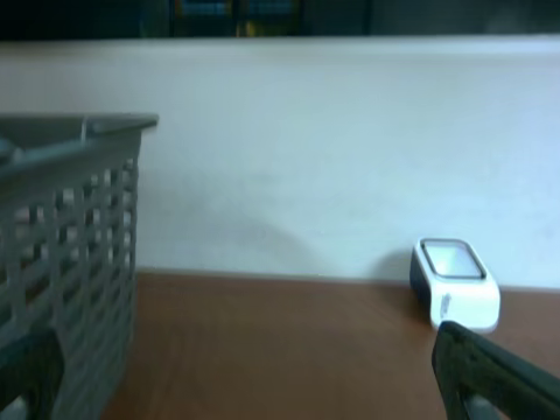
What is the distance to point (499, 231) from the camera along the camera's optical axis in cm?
63.8

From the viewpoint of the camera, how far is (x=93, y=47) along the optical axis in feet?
1.90

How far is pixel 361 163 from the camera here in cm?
61.7

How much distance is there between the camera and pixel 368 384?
41.7 centimetres

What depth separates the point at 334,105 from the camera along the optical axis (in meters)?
0.59

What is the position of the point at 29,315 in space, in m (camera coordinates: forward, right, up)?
(0.207, -0.144, -0.061)

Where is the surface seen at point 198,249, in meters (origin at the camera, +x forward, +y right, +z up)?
(0.666, -0.145, -0.069)

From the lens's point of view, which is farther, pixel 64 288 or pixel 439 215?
pixel 439 215

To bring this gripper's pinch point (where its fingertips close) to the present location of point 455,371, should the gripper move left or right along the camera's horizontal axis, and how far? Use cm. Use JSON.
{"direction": "right", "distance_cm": 4.8}

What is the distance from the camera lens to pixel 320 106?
0.60 metres

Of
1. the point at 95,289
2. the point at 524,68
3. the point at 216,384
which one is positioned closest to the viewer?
the point at 95,289

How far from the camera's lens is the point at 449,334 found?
9.2 cm

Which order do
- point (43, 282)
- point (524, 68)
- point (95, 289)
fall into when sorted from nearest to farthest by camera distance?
point (43, 282) → point (95, 289) → point (524, 68)

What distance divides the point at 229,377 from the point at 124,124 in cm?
28.9

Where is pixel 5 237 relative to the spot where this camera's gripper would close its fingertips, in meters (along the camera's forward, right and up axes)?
(0.083, -0.129, 0.020)

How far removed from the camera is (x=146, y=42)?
1.902 ft

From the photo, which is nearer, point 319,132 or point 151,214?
point 319,132

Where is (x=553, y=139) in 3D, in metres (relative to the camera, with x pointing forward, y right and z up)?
(0.599, 0.411, 0.107)

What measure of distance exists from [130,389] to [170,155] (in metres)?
0.37

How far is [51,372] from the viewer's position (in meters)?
0.09

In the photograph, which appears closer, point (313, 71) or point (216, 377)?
point (216, 377)

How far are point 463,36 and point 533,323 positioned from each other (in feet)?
1.40

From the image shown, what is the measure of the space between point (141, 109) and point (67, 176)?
1.352 ft

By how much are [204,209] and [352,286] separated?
0.28 metres

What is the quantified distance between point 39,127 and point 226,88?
1.057 feet

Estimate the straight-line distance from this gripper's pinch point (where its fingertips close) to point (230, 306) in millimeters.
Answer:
480

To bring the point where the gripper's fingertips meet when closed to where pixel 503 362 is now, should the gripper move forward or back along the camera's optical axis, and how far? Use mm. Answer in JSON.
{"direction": "back", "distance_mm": 20}
